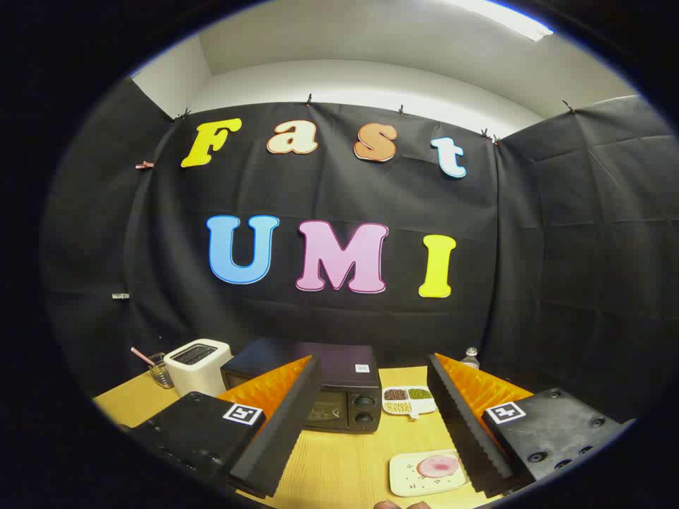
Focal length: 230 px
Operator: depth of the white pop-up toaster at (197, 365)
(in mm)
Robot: About 403 mm from the camera.
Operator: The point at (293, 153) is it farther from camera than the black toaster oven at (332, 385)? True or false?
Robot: True.
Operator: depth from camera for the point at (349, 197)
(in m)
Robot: That's 0.952 m.
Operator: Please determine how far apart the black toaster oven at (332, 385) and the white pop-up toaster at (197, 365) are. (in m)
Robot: roughly 0.325 m
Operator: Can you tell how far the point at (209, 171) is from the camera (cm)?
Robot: I'd say 92.3 cm.
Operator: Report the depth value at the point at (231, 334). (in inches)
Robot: Depth: 33.6 in.
